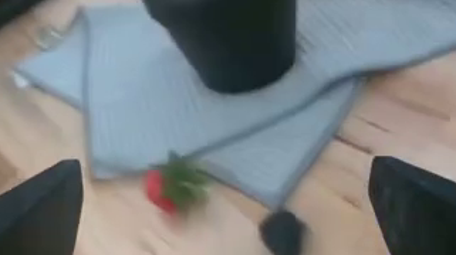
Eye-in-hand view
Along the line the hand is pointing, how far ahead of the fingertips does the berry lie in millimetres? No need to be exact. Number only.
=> 104
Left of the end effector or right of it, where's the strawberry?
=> left
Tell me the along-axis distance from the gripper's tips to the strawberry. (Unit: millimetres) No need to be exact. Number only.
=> 147
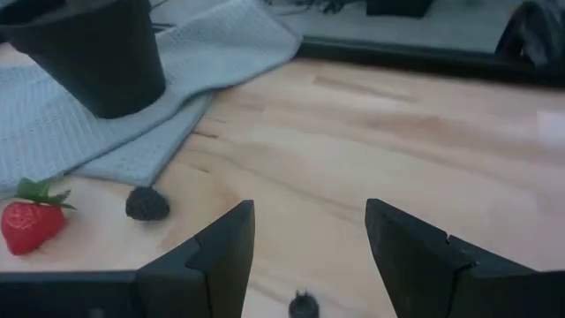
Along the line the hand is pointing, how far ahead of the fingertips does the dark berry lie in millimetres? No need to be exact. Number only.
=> 68
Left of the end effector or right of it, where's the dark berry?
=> left
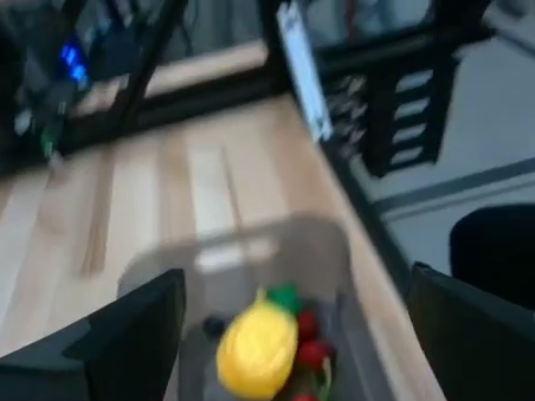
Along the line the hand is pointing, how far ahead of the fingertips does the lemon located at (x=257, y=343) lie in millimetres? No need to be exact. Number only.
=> 88
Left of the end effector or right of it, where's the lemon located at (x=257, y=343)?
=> left
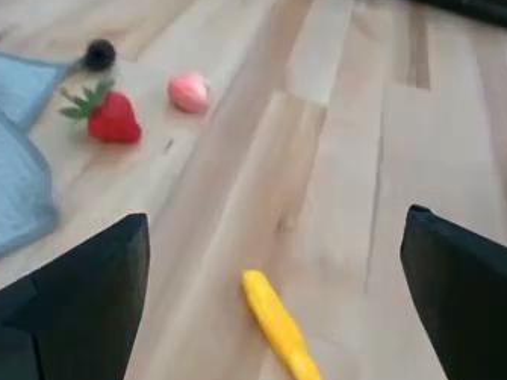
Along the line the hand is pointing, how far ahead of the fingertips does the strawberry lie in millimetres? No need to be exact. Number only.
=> 199
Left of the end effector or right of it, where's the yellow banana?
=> right
